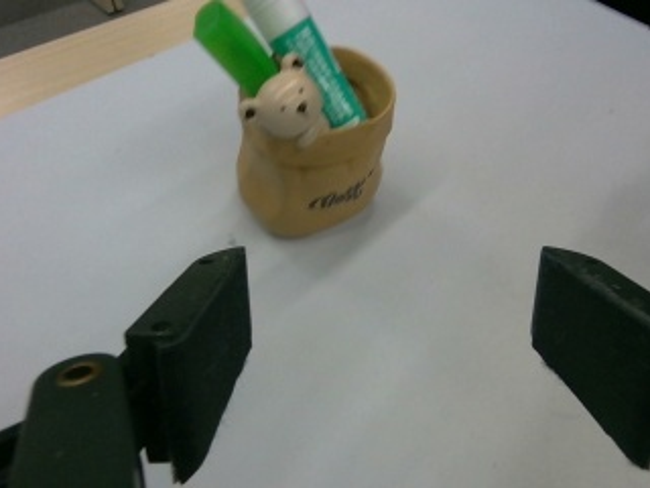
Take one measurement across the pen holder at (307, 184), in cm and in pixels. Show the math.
Physical size ≈ 9.9 cm
Edges: (246, 204), (394, 94)
Size in the image = √((394 - 246)² + (204 - 94)²) = 184 px
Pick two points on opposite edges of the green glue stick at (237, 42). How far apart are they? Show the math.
Physical size ≈ 1.8 cm
Edges: (218, 60), (250, 31)
Size in the image = √((250 - 218)² + (60 - 31)²) = 43 px
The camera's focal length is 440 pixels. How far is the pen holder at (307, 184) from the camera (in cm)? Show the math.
Distance from the camera = focal length × physical size / size in the image = 440 × 9.9 / 184 = 23.7 cm
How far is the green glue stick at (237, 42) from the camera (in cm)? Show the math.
Distance from the camera = focal length × physical size / size in the image = 440 × 1.8 / 43 = 18.4 cm
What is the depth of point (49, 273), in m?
0.231
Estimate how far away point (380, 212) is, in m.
0.277
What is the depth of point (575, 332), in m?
0.085
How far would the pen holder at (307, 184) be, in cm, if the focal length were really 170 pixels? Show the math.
Distance from the camera = focal length × physical size / size in the image = 170 × 9.9 / 184 = 9.1 cm
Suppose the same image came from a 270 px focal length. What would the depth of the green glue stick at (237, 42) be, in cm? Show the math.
Distance from the camera = focal length × physical size / size in the image = 270 × 1.8 / 43 = 11.3 cm
